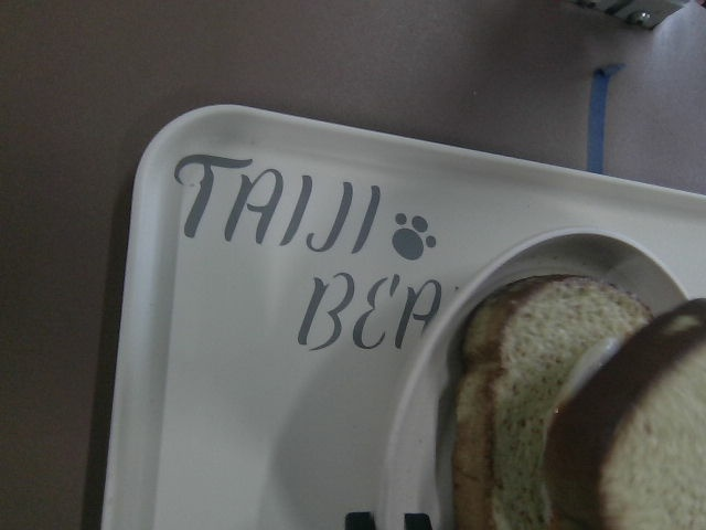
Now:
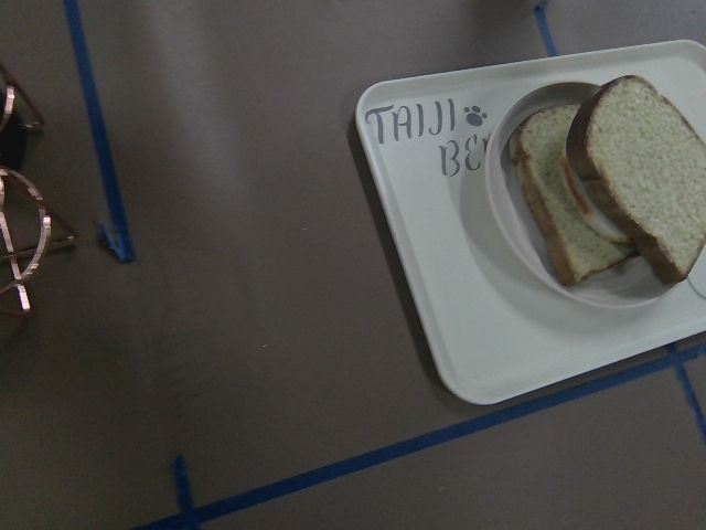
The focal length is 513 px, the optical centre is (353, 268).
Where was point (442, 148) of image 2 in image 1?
[320, 285]
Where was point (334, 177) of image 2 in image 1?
[39, 280]
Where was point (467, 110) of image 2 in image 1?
[400, 221]
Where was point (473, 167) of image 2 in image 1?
[368, 342]
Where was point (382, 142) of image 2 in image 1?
[190, 233]
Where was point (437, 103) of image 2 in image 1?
[347, 186]
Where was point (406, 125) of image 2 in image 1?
[263, 212]
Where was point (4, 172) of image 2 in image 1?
out of view
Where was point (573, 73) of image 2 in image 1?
[616, 213]
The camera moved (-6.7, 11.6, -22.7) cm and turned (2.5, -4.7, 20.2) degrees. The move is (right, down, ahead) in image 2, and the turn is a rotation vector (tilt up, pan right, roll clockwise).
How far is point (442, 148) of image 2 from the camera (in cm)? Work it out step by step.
Same point in image 1: (320, 285)
Lens distortion: small
Corrected for the turn = (320, 285) rotated by (-2.5, 4.7, -20.2) degrees = (373, 310)
Disparity in y = 310 - 148 = 162 px
Pixels from centre = 310 - 268 = 42 px
Depth = (focal length × move down - pixels from centre × move ahead) / disparity = (513 × 11.6 - 42 × (-22.7)) / 162 = (5950.8 - (-953.4)) / 162 = 6904.2 / 162 = 42.6 cm
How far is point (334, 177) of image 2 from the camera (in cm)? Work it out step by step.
Same point in image 1: (39, 280)
Lens distortion: small
Corrected for the turn = (39, 280) rotated by (-2.5, 4.7, -20.2) degrees = (118, 398)
Disparity in y = 398 - 177 = 221 px
Pixels from centre = 398 - 268 = 130 px
Depth = (focal length × move down - pixels from centre × move ahead) / disparity = (513 × 11.6 - 130 × (-22.7)) / 221 = (5950.8 - (-2951)) / 221 = 8901.8 / 221 = 40.3 cm
